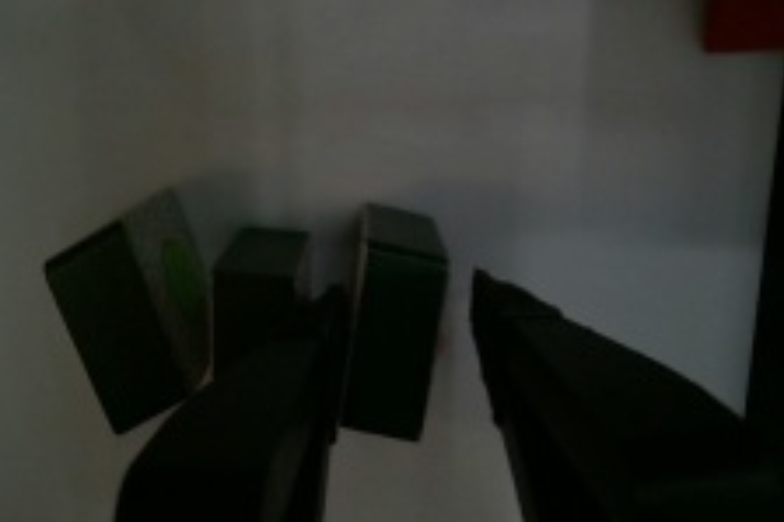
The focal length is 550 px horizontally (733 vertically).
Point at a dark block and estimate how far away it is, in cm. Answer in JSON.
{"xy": [400, 261], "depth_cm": 12.7}
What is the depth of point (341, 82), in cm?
15.2
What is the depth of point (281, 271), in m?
0.13
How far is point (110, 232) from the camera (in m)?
0.12
